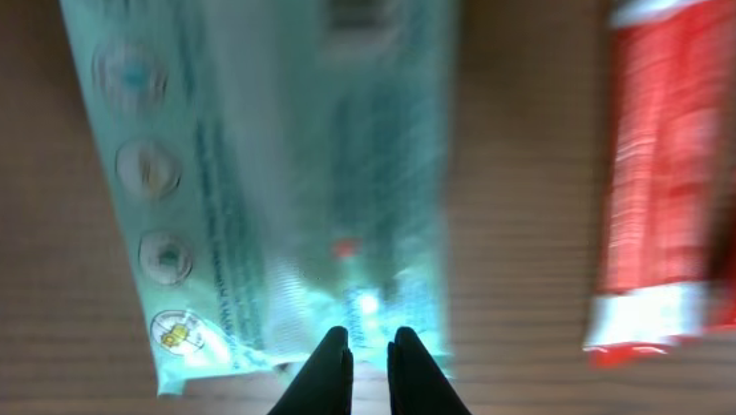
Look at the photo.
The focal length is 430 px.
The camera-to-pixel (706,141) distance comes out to 0.118 meters.
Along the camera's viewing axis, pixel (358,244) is 0.117 meters out.
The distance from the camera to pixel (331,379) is 0.077 meters.
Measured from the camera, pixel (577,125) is 0.121 meters away.
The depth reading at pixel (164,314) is 0.119 meters.
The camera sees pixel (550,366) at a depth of 0.156 meters.
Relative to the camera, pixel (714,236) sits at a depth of 0.142 meters.
